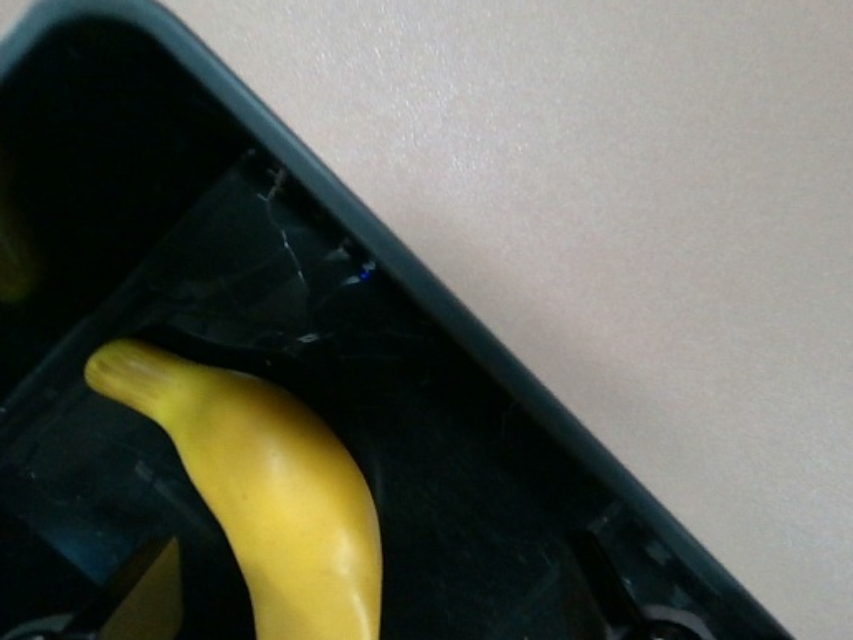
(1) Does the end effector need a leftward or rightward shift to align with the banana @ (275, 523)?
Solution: left
